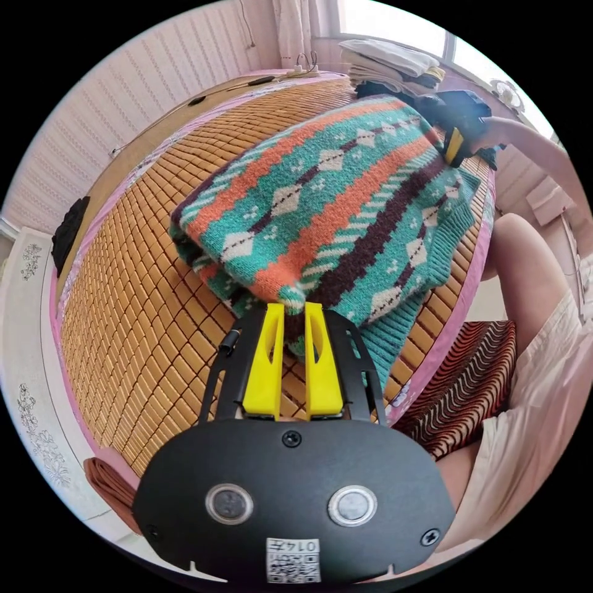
the surface at (363, 209)–the surface at (437, 223) distance: 130 mm.
nearest to cam (the surface at (273, 215)|the surface at (193, 256)): The surface at (273, 215).
greater camera distance (the surface at (363, 209), the surface at (168, 364)): The surface at (168, 364).
measured depth of the surface at (292, 261): 194 mm.
the surface at (292, 261) distance from the surface at (273, 215): 60 mm.
the surface at (437, 223) camera distance: 199 mm.
